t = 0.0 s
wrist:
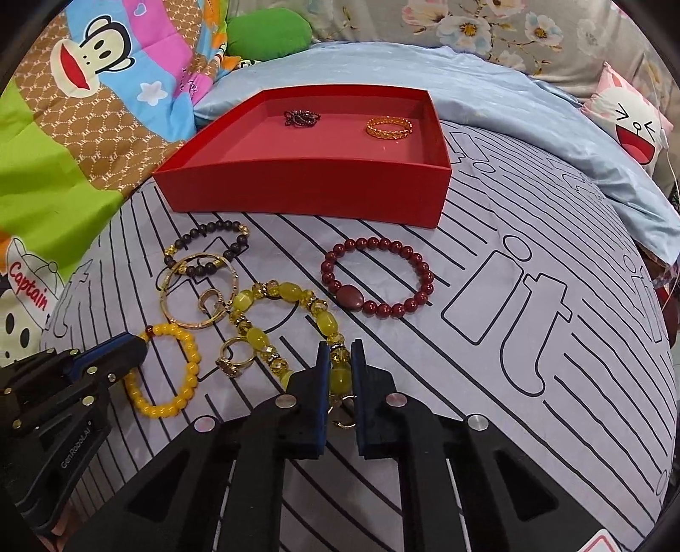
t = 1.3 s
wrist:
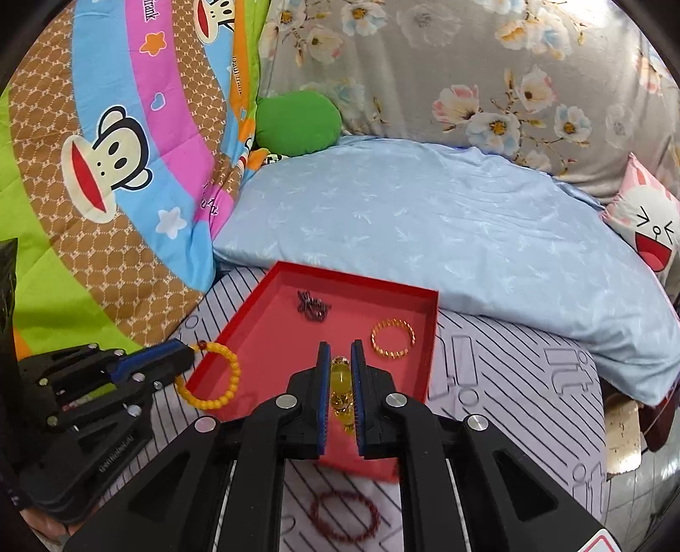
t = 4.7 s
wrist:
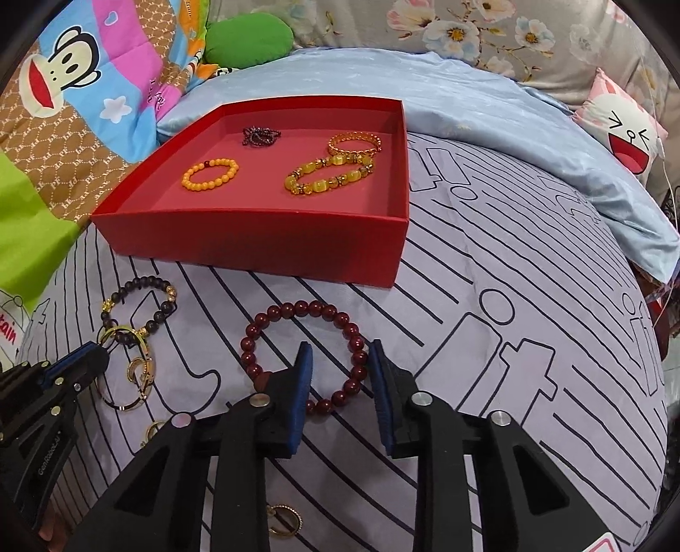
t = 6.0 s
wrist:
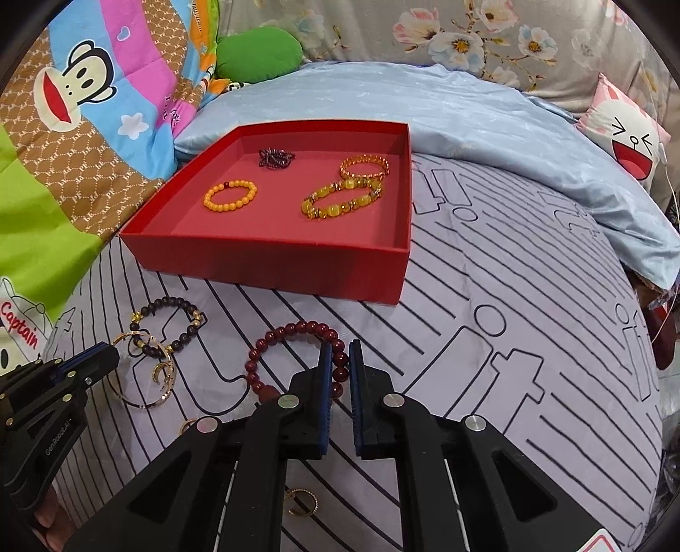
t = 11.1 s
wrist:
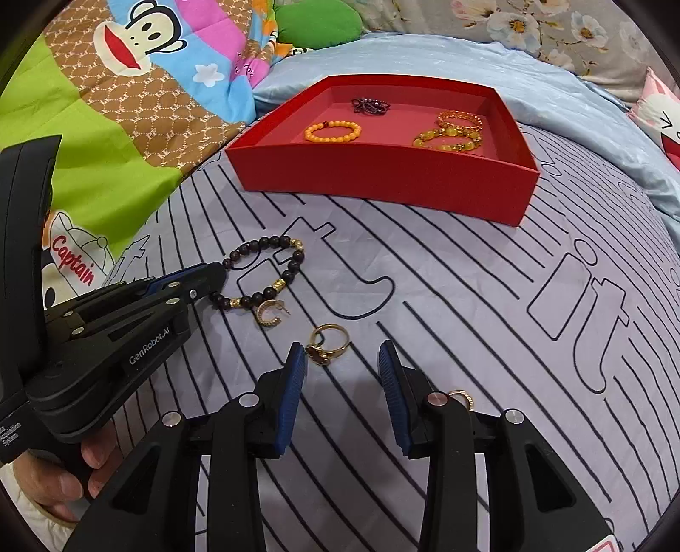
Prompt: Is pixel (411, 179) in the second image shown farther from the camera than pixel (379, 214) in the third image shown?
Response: yep

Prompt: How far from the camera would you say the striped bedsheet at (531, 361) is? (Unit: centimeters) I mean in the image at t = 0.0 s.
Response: 12.0 centimetres

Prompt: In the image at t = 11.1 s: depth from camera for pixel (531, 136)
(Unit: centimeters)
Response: 23.7 centimetres

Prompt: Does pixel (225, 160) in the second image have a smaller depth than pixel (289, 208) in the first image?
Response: nope

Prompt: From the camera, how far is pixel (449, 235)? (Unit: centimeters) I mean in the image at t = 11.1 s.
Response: 16.6 centimetres

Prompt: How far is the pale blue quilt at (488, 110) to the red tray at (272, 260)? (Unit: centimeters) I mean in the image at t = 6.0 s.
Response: 59.3 centimetres

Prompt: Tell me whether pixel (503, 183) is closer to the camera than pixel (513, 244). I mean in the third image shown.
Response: nope

